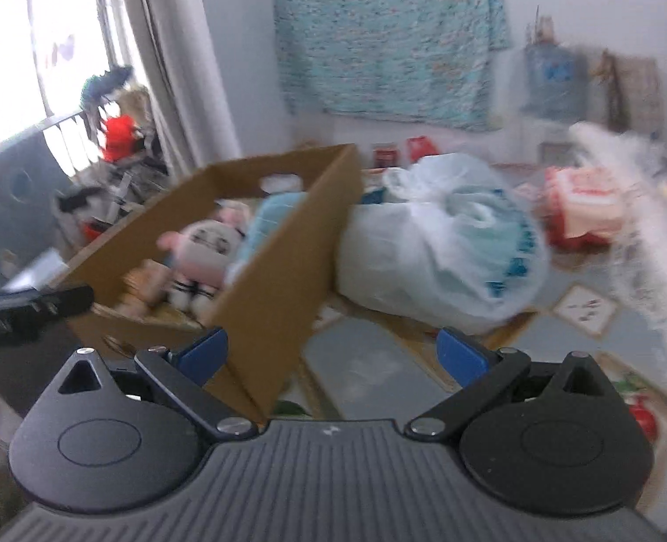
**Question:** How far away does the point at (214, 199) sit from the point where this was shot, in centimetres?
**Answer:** 55.7 centimetres

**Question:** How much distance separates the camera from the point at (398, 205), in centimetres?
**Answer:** 31.1 centimetres

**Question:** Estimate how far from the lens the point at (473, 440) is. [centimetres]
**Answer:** 5.2 centimetres

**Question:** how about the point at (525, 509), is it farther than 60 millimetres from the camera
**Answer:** No

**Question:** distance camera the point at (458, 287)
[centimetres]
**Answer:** 26.5 centimetres

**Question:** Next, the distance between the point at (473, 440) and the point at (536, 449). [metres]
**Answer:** 0.013 metres

